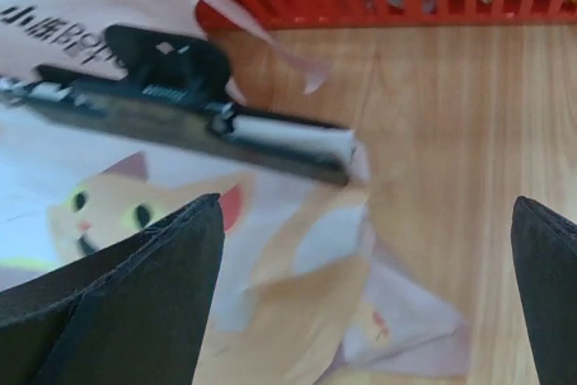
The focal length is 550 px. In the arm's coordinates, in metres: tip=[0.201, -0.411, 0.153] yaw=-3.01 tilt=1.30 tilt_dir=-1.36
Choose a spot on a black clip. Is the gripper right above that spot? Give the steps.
Black clip: pixel (168, 107)
Where the gripper would land: (432, 284)
Gap right in the picture ≈ -0.052 m
Gap up in the picture ≈ 0.027 m
Picture right, in the arm's axes = (cos(yaw), sin(yaw)) = (cos(-3.01), sin(-3.01)) = (-0.991, -0.131)
Picture up, in the arm's axes = (-sin(yaw), cos(yaw)) = (0.131, -0.991)
Move = gap right × picture right + gap up × picture up = -0.052 × (-0.991, -0.131) + 0.027 × (0.131, -0.991) = (0.055, -0.020) m
Goal = tip + move = (0.201, -0.411) + (0.055, -0.020) = (0.256, -0.431) m
Distance to move = √(0.055² + (-0.020)²) = 0.059 m
Lined up (within 0.02 m)? 0.059 ≥ 0.02, so no
